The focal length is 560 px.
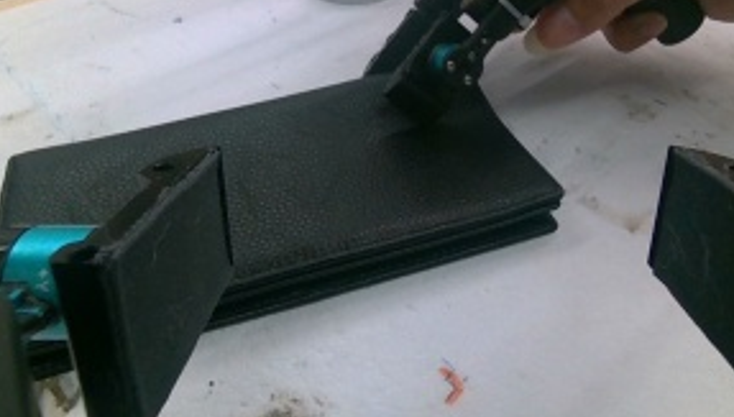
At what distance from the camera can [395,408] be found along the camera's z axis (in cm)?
15.9

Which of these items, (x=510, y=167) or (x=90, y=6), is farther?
(x=90, y=6)

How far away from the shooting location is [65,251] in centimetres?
6.6

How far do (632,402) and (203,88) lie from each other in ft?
0.76

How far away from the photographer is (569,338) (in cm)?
17.1

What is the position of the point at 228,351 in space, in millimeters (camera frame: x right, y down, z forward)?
(-42, 44, 175)

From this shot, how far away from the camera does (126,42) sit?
1.041ft

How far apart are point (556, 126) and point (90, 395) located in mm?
219

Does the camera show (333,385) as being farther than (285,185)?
No

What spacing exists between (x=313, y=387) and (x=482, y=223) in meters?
0.07

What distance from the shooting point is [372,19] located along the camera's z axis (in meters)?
0.32

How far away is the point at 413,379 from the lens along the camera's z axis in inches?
6.48

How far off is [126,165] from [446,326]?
5.12 inches

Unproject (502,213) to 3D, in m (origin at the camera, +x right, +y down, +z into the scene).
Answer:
(0.046, 0.002, 0.187)

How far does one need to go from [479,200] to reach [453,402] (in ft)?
0.22

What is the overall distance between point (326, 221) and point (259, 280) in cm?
3.0

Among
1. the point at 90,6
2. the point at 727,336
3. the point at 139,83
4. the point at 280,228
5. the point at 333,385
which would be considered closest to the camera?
the point at 727,336

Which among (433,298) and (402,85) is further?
(402,85)

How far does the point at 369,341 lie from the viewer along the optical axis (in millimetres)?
174

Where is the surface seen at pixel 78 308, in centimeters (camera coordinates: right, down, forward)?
(-3.4, 1.2, 6.7)

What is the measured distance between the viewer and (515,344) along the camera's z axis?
0.17 meters

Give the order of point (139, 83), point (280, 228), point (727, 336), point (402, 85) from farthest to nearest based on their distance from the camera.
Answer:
point (139, 83) > point (402, 85) > point (280, 228) > point (727, 336)

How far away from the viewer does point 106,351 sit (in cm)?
6.9
